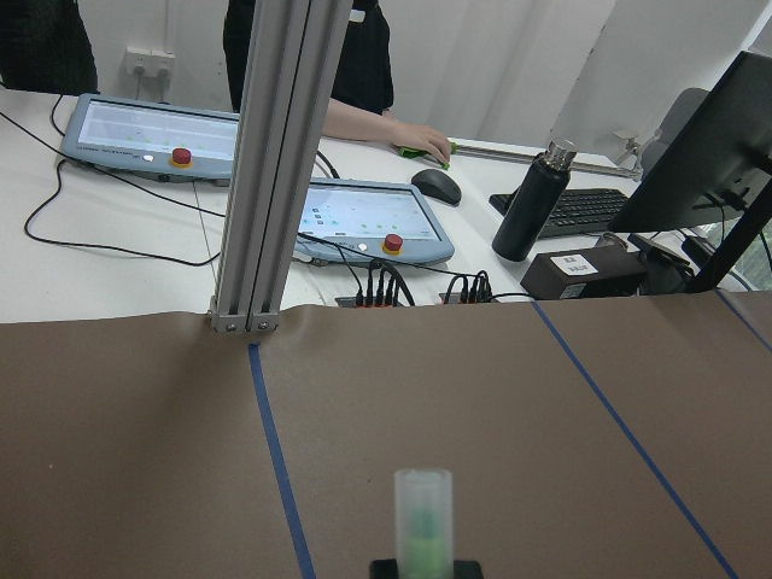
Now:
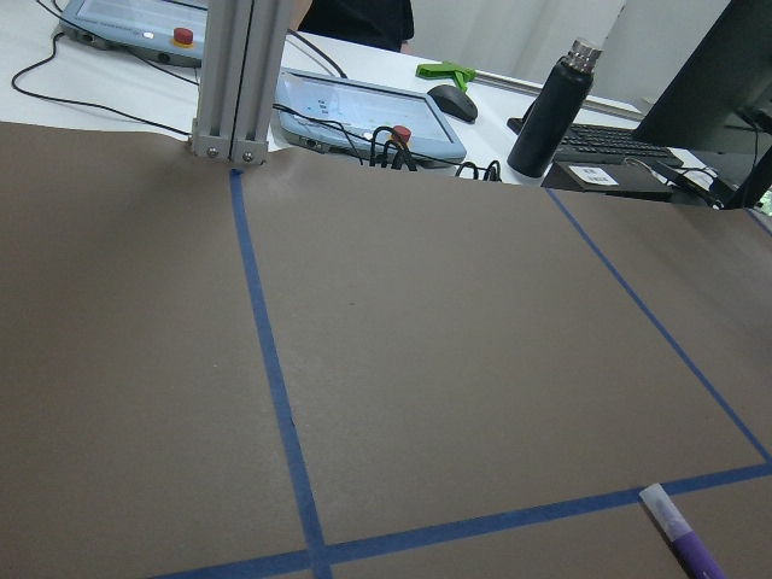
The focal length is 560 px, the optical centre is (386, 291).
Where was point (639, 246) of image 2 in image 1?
[620, 356]
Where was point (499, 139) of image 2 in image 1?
[483, 219]
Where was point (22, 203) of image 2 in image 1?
[69, 419]
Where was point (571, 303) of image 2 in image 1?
[562, 439]
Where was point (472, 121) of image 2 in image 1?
[456, 203]
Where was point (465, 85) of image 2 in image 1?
[447, 162]
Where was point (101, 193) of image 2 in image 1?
[137, 393]
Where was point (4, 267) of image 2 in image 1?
[64, 498]
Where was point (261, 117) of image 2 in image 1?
[273, 295]
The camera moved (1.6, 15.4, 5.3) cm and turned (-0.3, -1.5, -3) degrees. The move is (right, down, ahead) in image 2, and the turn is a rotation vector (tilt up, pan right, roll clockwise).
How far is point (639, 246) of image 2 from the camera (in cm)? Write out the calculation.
In image 1: (620, 356)
Lens distortion: small
Corrected for the turn = (620, 356) rotated by (0.3, 1.5, 3) degrees = (634, 366)
Parallax in y = 366 - 246 = 120 px
Pixels from centre = 366 - 291 = 75 px
Depth = (focal length * move down - pixels from centre * move ahead) / parallax = (560 * 15.4 - 75 * 5.3) / 120 = (8624 - 397.5) / 120 = 8226.5 / 120 = 68.6 cm
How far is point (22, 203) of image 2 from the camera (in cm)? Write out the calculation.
In image 1: (69, 419)
Lens distortion: small
Corrected for the turn = (69, 419) rotated by (0.3, 1.5, 3) degrees = (82, 398)
Parallax in y = 398 - 203 = 195 px
Pixels from centre = 398 - 291 = 107 px
Depth = (focal length * move down - pixels from centre * move ahead) / parallax = (560 * 15.4 - 107 * 5.3) / 195 = (8624 - 567.1) / 195 = 8056.9 / 195 = 41.3 cm
